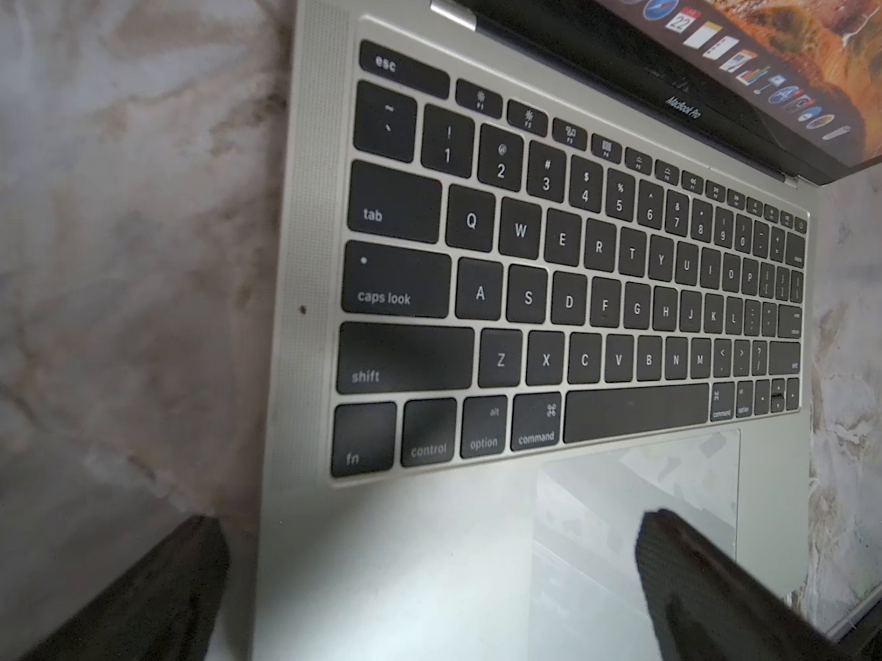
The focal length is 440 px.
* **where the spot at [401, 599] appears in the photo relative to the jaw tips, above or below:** below
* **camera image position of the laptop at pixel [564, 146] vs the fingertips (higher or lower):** higher
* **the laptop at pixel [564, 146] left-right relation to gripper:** right
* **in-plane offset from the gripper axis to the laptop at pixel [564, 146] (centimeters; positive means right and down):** [4, -6]
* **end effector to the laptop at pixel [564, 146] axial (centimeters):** 8
